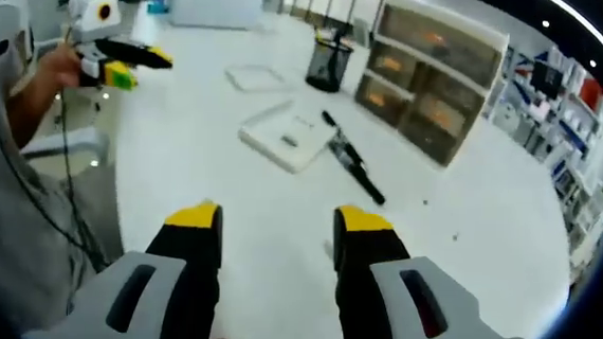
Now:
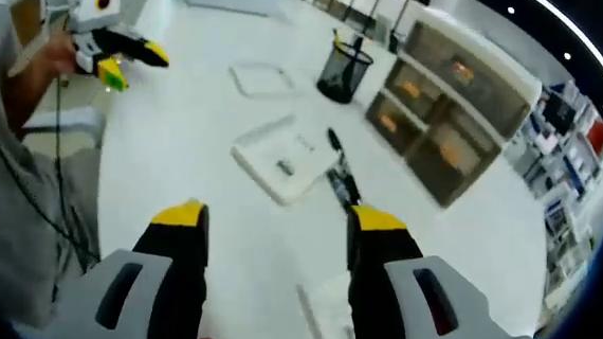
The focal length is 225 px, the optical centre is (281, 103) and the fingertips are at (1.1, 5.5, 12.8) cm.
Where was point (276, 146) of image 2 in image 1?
[278, 125]
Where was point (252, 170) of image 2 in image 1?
[259, 145]
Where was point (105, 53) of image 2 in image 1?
[110, 58]
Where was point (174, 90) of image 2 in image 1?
[175, 96]
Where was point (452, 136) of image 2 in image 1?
[437, 105]
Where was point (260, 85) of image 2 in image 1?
[255, 81]
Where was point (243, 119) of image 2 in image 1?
[243, 109]
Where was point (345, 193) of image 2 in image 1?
[348, 159]
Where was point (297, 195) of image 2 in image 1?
[304, 163]
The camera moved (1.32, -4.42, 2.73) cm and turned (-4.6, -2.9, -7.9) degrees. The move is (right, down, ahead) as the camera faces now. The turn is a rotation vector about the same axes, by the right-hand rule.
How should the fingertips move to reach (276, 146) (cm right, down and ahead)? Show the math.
In image 1: (278, 125)
Lens distortion: small
Without the rotation = (278, 125) rotated by (4.6, 2.9, 7.9) degrees = (288, 107)
Disparity in y = 107 - 146 = -39 px
Pixels from centre = 107 - 103 = 4 px
Depth = (focal length * move down - pixels from centre * move ahead) / disparity = (225 * (-4.42) - 4 * 2.73) / (-39) = (-994.5 - 10.92) / (-39) = -1005.42 / (-39) = 25.8 cm
Right of the camera = (x - centre x) * depth / focal length = (276 - 281) * 25.8 / 225 = -0.6 cm
Down from the camera = (y - centre y) * depth / focal length = (146 - 103) * 25.8 / 225 = 4.9 cm
Offset = (right, down, depth) - fingertips = (-0.6, 4.9, 25.8) - (1.1, 5.5, 12.8) = (-1.7, -0.6, 13.0) cm
Is that point where the fingertips would close? no
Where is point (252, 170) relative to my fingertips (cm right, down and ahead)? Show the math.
In image 1: (259, 145)
Lens distortion: small
Without the rotation = (259, 145) rotated by (4.6, 2.9, 7.9) degrees = (266, 124)
Disparity in y = 124 - 170 = -46 px
Pixels from centre = 124 - 103 = 21 px
Depth = (focal length * move down - pixels from centre * move ahead) / disparity = (225 * (-4.42) - 21 * 2.73) / (-46) = (-994.5 - 57.33) / (-46) = -1051.83 / (-46) = 22.9 cm
Right of the camera ≈ -3.1 cm
Down from the camera ≈ 7.0 cm
Offset = (right, down, depth) - fingertips = (-3.1, 7.0, 22.9) - (1.1, 5.5, 12.8) = (-4.2, 1.5, 10.1) cm
Is that point where the fingertips would close? no
